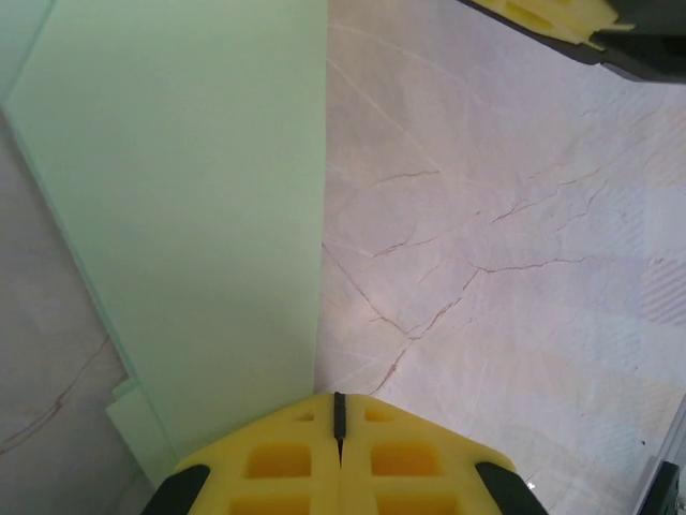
What vertical jog, in the gripper's frame, puts the fingertips in line with the thin pale-green paper sheet at pixel (x=165, y=117)?
Answer:
2.5 inches up
The thin pale-green paper sheet at pixel (x=165, y=117) sideways from the fingers: how far?
Answer:
1.1 inches left
Checking: how far is the thin pale-green paper sheet at pixel (x=165, y=117) from my camera right now?
Answer:
About 2.6 inches
